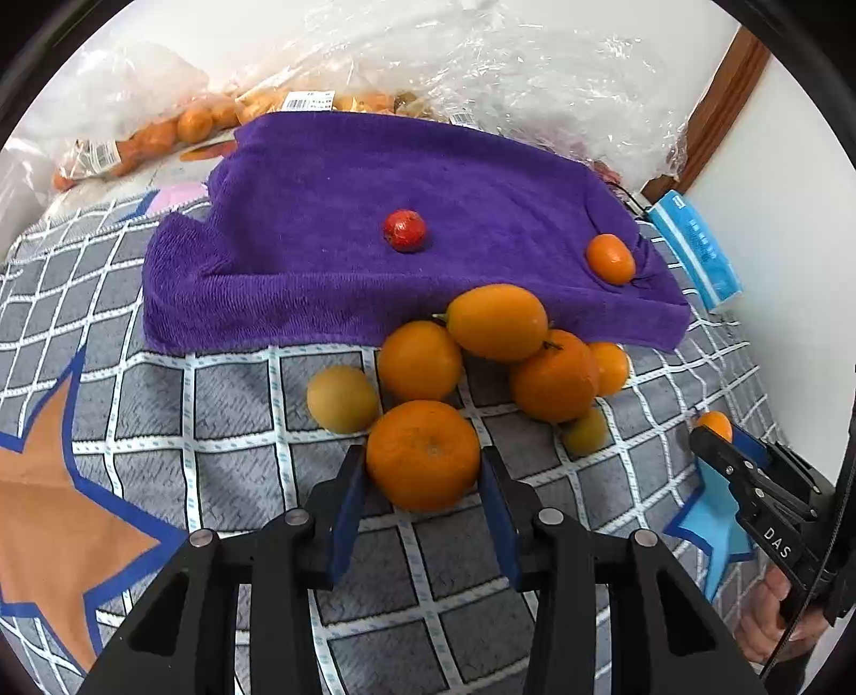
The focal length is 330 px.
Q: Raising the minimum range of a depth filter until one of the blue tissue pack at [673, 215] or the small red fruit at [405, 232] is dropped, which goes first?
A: The small red fruit.
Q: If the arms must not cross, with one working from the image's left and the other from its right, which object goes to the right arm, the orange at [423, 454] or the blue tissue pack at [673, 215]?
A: The blue tissue pack.
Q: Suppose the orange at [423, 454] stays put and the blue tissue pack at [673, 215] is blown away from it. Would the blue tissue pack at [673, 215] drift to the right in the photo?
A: Yes.
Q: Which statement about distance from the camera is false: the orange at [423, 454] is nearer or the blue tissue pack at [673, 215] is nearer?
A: The blue tissue pack is nearer.
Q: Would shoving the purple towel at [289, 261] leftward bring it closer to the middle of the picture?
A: No.
